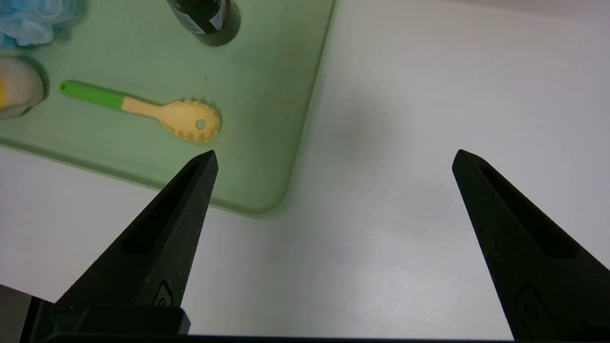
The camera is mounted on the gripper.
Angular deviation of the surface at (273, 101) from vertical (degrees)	89
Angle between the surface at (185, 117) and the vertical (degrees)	79
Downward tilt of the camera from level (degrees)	82
